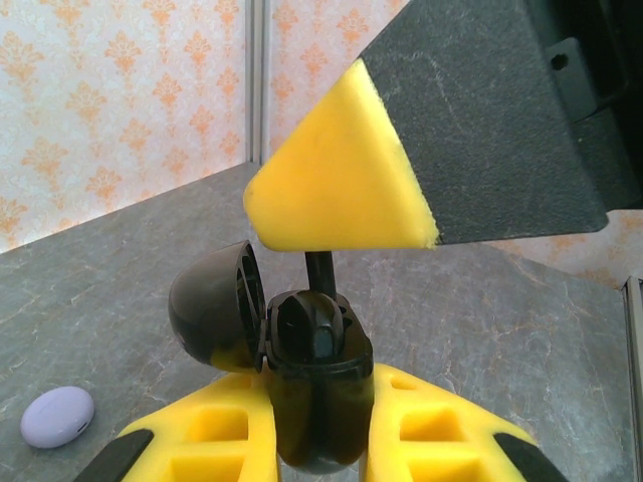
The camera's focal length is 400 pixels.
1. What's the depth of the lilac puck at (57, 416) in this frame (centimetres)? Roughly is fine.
31 cm
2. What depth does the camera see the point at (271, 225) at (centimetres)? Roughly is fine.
9 cm
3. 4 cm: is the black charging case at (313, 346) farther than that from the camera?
yep
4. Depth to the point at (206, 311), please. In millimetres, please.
66 mm
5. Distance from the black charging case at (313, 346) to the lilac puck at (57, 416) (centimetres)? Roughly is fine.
34 cm
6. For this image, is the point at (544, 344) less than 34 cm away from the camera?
nope
